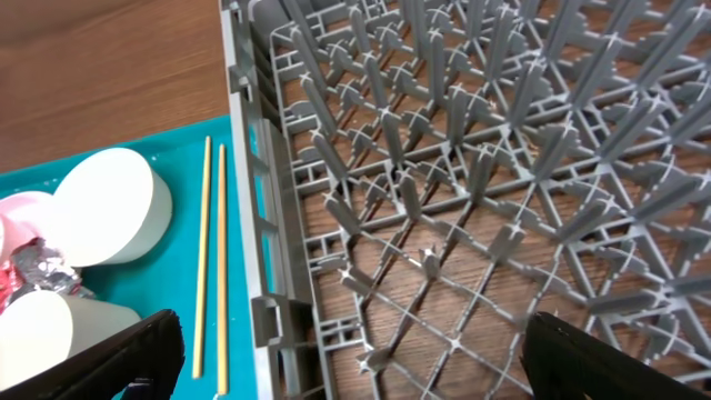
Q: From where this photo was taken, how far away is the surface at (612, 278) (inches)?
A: about 10 in
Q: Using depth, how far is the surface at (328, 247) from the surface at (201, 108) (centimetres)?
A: about 24 cm
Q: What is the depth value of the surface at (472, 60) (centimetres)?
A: about 36 cm
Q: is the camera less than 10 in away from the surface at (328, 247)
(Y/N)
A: N
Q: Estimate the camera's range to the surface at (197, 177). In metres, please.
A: about 0.39 m
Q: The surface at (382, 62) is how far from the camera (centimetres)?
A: about 38 cm
